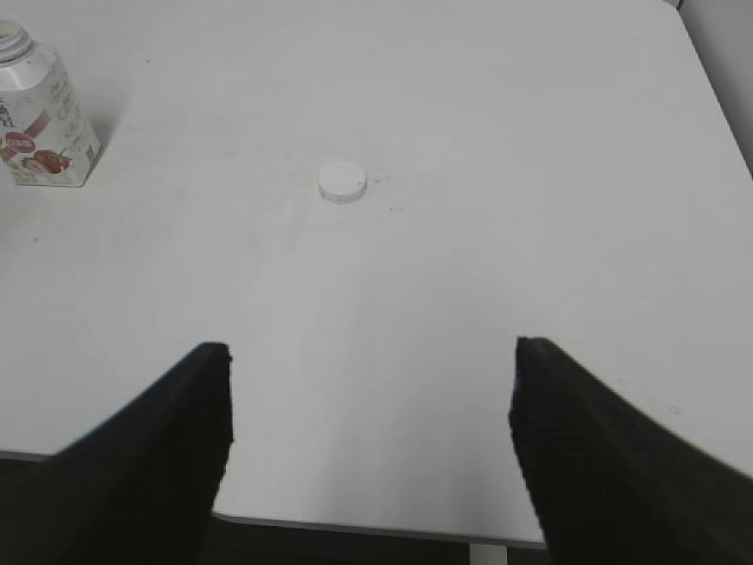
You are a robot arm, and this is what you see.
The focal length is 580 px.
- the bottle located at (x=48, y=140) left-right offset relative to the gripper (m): left 0.23
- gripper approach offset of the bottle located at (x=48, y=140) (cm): 33
